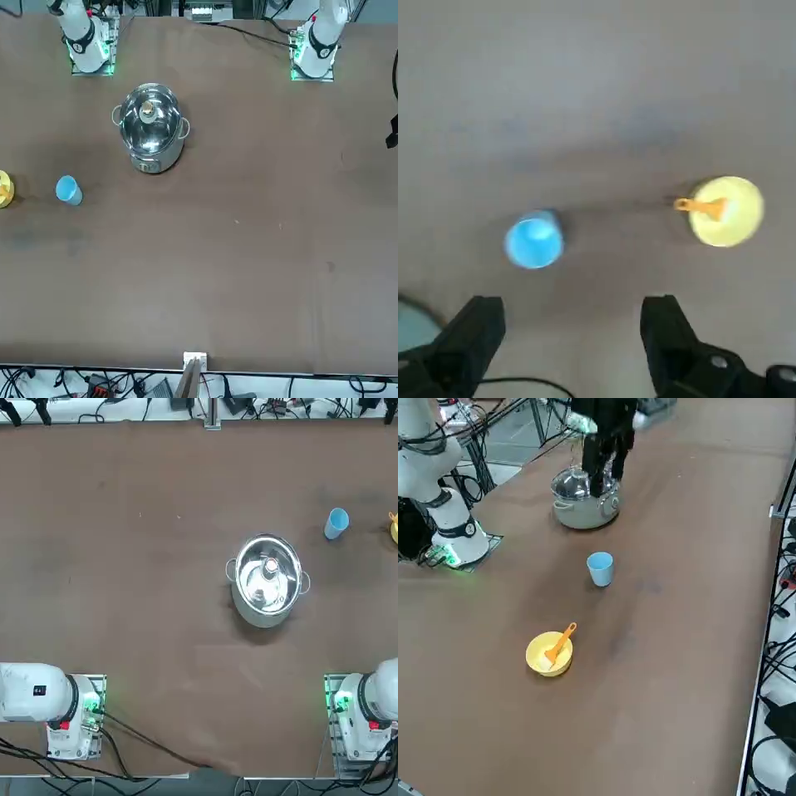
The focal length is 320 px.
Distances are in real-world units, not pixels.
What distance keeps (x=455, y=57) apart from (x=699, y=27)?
36.3 centimetres

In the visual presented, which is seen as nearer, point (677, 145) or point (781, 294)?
point (677, 145)

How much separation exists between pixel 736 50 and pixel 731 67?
0.03 metres

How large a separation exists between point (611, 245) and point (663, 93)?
26.3cm

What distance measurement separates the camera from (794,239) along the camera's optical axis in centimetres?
58.8

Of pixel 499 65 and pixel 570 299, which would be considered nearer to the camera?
pixel 499 65

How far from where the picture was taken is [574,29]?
1.532 feet

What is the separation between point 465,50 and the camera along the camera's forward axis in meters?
0.46

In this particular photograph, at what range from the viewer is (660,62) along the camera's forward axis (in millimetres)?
489

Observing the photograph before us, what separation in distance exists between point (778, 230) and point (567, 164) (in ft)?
1.31

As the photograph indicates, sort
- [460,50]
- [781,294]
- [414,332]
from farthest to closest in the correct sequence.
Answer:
[781,294]
[414,332]
[460,50]

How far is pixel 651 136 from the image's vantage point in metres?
0.52

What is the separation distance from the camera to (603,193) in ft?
1.75

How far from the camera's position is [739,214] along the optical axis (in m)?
0.55

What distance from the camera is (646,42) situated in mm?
480

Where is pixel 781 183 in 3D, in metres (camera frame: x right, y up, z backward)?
(0.321, 0.028, -0.557)

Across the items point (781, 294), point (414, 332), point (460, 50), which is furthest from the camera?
point (781, 294)

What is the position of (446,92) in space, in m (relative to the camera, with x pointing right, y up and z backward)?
(-0.223, 0.158, -0.472)

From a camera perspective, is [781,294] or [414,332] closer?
[414,332]

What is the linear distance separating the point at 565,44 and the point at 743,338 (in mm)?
632

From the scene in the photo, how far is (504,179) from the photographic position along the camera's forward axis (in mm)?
512

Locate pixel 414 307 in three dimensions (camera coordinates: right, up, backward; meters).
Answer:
(-0.315, -0.188, -0.545)

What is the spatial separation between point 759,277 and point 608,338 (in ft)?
1.02
